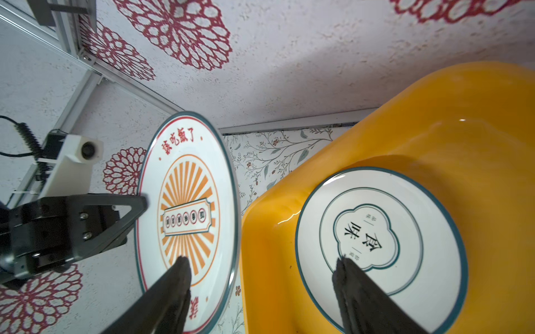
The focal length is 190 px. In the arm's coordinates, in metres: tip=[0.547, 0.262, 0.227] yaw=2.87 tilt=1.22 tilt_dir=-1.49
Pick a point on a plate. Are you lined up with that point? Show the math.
Plate: at (372, 218)
Going straight down, the gripper lands at: (374, 285)
Error right in the picture ≈ 0.018 m
Error up in the picture ≈ 0.065 m
Picture right, in the arm's axes = (cos(yaw), sin(yaw)) = (cos(2.87), sin(2.87)) = (-0.963, 0.268)
Picture up, in the arm's axes = (-sin(yaw), cos(yaw)) = (-0.268, -0.963)
Move = error right × picture right + error up × picture up = 0.018 × (-0.963, 0.268) + 0.065 × (-0.268, -0.963) = (-0.035, -0.058) m
Target = tip + move = (0.547, 0.262) + (-0.035, -0.058) = (0.512, 0.204) m
Distance to move = √((-0.035)² + (-0.058)²) = 0.068 m
Lined up (within 0.02 m)? 0.068 ≥ 0.02, so no
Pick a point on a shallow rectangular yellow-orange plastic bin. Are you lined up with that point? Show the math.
Shallow rectangular yellow-orange plastic bin: at (471, 159)
Going straight down, the gripper lands at: (374, 285)
Error right in the picture ≈ 0.125 m
Error up in the picture ≈ 0.101 m
Picture right, in the arm's axes = (cos(yaw), sin(yaw)) = (cos(2.87), sin(2.87)) = (-0.963, 0.268)
Picture up, in the arm's axes = (-sin(yaw), cos(yaw)) = (-0.268, -0.963)
Move = error right × picture right + error up × picture up = 0.125 × (-0.963, 0.268) + 0.101 × (-0.268, -0.963) = (-0.147, -0.064) m
Target = tip + move = (0.547, 0.262) + (-0.147, -0.064) = (0.400, 0.198) m
Distance to move = √((-0.147)² + (-0.064)²) = 0.160 m
Lined up (within 0.02 m)? 0.160 ≥ 0.02, so no
